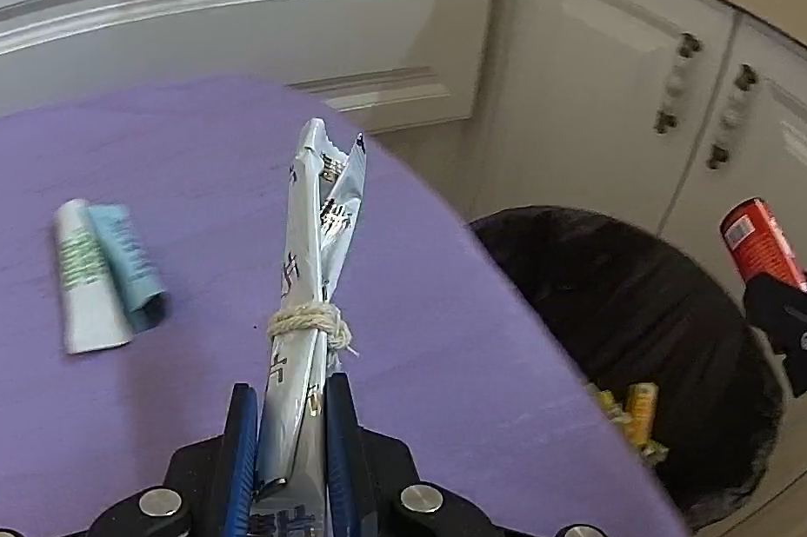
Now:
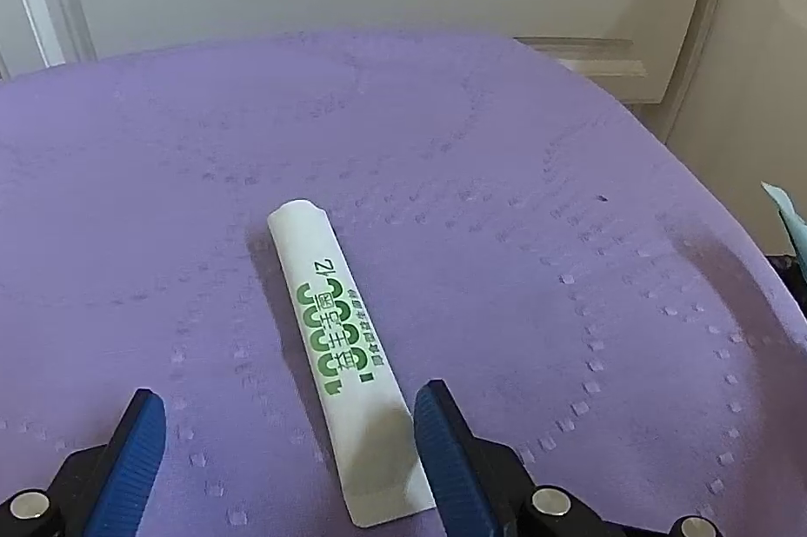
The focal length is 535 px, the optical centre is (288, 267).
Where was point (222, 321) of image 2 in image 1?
[31, 262]
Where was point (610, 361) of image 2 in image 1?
[259, 254]
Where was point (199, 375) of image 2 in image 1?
[16, 289]
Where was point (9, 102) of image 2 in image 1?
out of view
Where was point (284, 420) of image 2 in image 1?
[58, 302]
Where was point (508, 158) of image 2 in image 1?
[220, 156]
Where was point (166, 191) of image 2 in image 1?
[7, 203]
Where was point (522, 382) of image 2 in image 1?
[195, 270]
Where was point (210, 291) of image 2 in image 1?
[27, 249]
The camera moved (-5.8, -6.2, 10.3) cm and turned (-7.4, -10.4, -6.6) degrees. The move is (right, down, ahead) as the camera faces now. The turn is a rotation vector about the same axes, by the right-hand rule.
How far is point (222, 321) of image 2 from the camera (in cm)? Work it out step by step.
Same point in image 1: (31, 262)
Lens distortion: too large to triangulate
Depth by eye ≈ 15.1 cm
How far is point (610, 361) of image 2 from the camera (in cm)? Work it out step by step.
Same point in image 1: (259, 254)
Lens distortion: too large to triangulate
Depth by eye ≈ 13.0 cm
